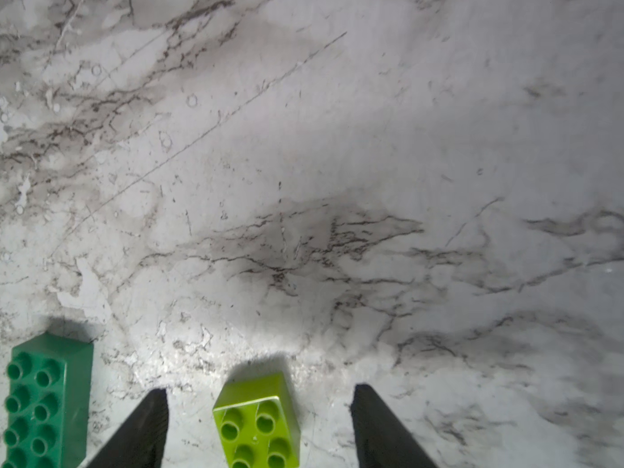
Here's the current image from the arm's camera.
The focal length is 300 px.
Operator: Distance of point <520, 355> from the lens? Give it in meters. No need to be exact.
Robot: about 0.15 m
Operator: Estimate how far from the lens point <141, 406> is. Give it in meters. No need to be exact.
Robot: about 0.08 m
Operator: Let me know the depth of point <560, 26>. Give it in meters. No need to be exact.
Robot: about 0.14 m
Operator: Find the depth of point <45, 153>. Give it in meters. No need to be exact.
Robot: about 0.14 m
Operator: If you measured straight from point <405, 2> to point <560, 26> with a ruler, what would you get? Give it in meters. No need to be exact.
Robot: about 0.06 m
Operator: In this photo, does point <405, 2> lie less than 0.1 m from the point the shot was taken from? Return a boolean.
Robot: false
